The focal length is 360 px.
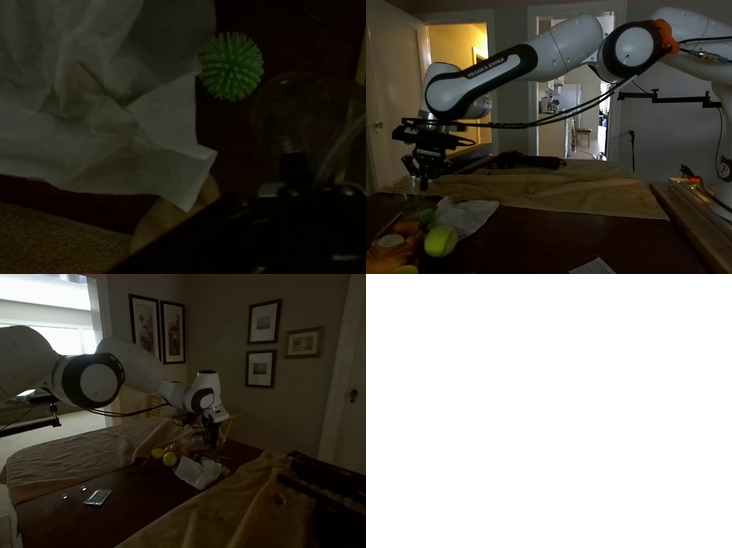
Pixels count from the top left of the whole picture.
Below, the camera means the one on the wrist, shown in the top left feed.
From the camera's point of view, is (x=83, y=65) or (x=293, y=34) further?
(x=293, y=34)

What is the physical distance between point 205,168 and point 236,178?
0.05 meters

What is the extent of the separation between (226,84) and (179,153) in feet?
0.17

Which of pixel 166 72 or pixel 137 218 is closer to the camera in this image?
pixel 166 72

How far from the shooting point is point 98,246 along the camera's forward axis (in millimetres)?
253

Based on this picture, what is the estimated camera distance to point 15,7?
0.19 m

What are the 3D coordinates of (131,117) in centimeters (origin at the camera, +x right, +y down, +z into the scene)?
(-2.8, -1.1, 20.7)

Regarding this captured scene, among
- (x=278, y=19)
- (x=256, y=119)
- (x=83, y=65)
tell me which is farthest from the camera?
(x=256, y=119)

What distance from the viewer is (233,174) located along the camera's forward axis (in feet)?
0.83

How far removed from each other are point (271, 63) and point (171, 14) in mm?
70

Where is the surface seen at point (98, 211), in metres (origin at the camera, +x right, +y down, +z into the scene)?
(-0.054, 0.049, 0.249)

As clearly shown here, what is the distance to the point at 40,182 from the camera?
23.7cm

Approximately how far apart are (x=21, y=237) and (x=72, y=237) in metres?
0.03

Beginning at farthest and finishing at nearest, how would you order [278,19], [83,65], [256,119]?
[256,119]
[278,19]
[83,65]

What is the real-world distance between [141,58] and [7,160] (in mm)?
90

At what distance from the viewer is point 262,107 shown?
0.24 metres

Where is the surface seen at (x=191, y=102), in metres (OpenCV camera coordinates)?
(0.005, -0.019, 0.195)

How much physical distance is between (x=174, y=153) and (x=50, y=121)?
70mm

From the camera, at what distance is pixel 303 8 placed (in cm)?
21.3

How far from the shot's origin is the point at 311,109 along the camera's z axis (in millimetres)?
237

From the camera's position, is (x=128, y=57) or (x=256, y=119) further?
(x=256, y=119)

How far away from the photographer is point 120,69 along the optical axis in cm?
19.2

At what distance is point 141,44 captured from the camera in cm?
20.3
